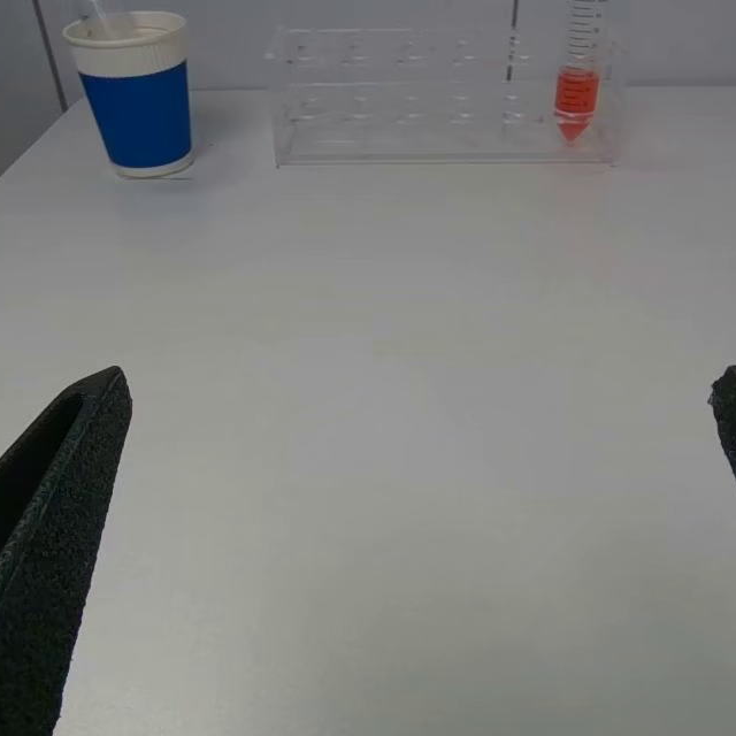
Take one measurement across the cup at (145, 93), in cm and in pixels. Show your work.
Physical size ≈ 6.5 cm
Edge pixels: (87, 97), (187, 91)
Size in pixels = √((187 − 87)² + (97 − 91)²) = 100 px
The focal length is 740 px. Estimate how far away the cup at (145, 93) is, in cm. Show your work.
Depth = focal length × physical size ÷ size in pixels = 740 × 6.5 ÷ 100 = 48.1 cm
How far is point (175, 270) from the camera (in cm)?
41.9
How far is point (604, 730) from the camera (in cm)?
21.3
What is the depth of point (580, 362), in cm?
34.4
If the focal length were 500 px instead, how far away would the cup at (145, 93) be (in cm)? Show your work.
Depth = focal length × physical size ÷ size in pixels = 500 × 6.5 ÷ 100 = 32.5 cm
